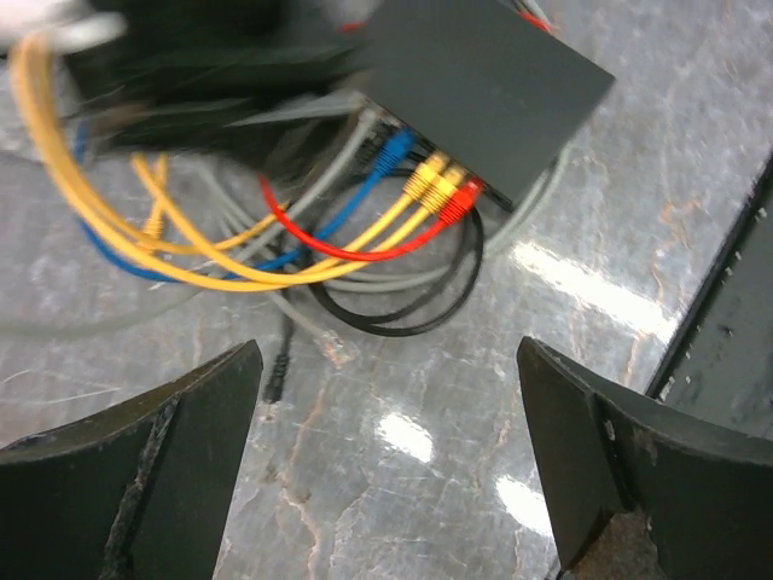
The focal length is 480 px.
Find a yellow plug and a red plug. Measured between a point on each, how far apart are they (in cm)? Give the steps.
Yellow plug: pixel (425, 174), depth: about 31.1 cm
Red plug: pixel (463, 202), depth: about 30.6 cm
Gap across the image: about 3.1 cm
Depth gap = 31.1 - 30.6 = 0.5 cm
Total distance = sqrt(gap across the image^2 + depth gap^2) = sqrt(3.1^2 + 0.5^2) = 3.1 cm
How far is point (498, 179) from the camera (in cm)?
29.6
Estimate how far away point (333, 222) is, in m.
0.323
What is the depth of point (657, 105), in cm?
31.9
